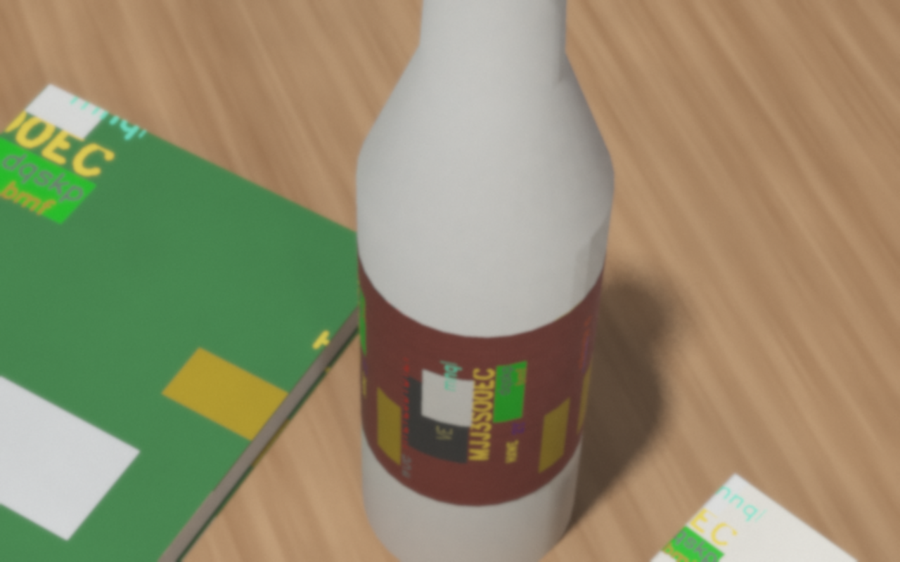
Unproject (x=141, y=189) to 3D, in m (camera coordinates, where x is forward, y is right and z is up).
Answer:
(0.646, -0.094, 0.028)

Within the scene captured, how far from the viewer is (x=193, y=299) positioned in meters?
0.621

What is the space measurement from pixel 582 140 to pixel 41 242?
22.4 cm

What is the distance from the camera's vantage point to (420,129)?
460 mm

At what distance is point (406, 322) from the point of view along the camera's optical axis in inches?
19.53

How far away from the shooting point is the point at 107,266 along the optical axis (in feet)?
2.058

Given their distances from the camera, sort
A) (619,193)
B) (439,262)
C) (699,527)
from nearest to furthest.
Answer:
(439,262) < (699,527) < (619,193)

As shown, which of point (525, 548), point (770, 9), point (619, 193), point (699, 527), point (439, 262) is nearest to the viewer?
point (439, 262)

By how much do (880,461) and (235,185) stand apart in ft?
0.688

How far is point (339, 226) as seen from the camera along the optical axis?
25.15 inches

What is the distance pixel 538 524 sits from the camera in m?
0.569

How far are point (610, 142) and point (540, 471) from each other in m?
0.167

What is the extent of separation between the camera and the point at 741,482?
0.528m

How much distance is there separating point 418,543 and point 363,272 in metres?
0.100

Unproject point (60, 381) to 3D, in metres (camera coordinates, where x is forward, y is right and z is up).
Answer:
(0.602, -0.111, -0.029)

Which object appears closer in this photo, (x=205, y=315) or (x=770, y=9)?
(x=205, y=315)

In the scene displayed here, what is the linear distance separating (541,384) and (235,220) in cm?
15.9

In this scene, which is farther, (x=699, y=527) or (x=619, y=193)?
(x=619, y=193)

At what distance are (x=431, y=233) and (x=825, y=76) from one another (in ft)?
0.890

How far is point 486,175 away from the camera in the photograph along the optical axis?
459mm

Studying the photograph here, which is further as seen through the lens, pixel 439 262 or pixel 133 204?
pixel 133 204

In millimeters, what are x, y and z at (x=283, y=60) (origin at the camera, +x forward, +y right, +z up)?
(700, -55, 73)

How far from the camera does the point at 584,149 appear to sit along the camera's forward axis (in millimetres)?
470
